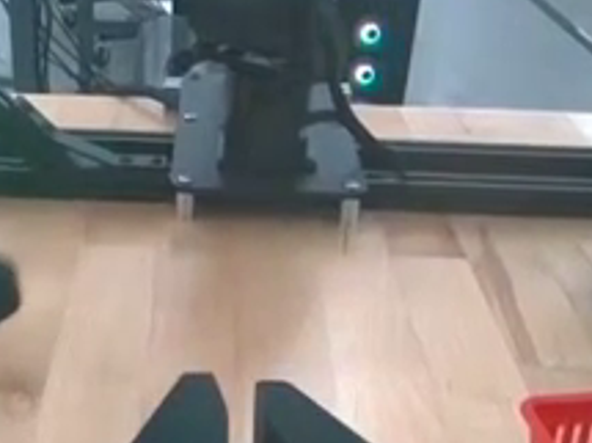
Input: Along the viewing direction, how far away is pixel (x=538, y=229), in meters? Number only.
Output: 0.602
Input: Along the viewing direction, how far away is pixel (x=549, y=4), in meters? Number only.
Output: 4.020
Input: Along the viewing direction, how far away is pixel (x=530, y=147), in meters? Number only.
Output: 0.673
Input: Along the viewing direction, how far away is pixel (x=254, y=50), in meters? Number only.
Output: 0.539
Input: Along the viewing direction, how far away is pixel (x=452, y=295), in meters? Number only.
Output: 0.521
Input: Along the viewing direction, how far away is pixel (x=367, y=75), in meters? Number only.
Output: 2.605
